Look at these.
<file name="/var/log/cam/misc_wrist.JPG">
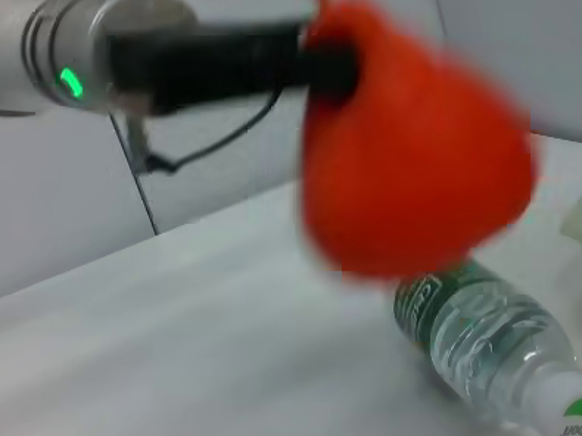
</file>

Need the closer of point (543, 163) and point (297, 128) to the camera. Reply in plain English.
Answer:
Between point (543, 163) and point (297, 128), the one that comes first in depth is point (543, 163).
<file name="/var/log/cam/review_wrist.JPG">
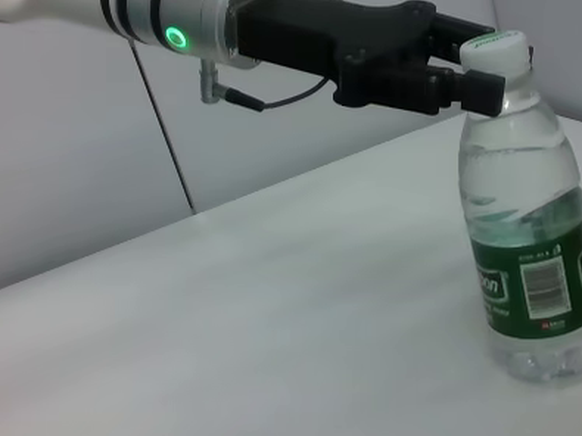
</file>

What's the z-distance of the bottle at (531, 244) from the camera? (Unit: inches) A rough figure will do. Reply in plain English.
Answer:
The distance between the lens and the bottle at (531, 244) is 17 inches.
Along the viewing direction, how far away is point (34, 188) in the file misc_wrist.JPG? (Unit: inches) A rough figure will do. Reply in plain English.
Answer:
The z-distance from the camera to point (34, 188) in the file misc_wrist.JPG is 34 inches.
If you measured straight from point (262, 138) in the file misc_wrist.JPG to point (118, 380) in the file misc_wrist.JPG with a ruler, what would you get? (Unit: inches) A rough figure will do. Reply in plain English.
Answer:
The distance of point (262, 138) in the file misc_wrist.JPG from point (118, 380) in the file misc_wrist.JPG is about 15 inches.
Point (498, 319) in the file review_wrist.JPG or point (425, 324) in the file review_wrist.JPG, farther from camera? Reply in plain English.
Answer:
Of point (498, 319) in the file review_wrist.JPG and point (425, 324) in the file review_wrist.JPG, the one farther from the camera is point (425, 324) in the file review_wrist.JPG.
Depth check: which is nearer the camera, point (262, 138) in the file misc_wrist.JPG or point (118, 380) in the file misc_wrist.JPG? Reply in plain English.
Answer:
Of point (262, 138) in the file misc_wrist.JPG and point (118, 380) in the file misc_wrist.JPG, the camera is closer to point (118, 380) in the file misc_wrist.JPG.
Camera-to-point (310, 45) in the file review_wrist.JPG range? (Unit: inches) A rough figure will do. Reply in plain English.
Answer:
Relative to the camera, point (310, 45) in the file review_wrist.JPG sits at a depth of 17 inches.
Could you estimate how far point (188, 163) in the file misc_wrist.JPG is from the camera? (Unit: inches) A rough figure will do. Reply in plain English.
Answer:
The distance from the camera to point (188, 163) in the file misc_wrist.JPG comes out to 36 inches.
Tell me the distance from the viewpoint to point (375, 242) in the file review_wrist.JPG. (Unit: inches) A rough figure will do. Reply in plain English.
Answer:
Relative to the camera, point (375, 242) in the file review_wrist.JPG sits at a depth of 27 inches.
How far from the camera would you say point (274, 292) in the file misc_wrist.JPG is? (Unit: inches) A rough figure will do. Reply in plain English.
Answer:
The z-distance from the camera to point (274, 292) in the file misc_wrist.JPG is 27 inches.
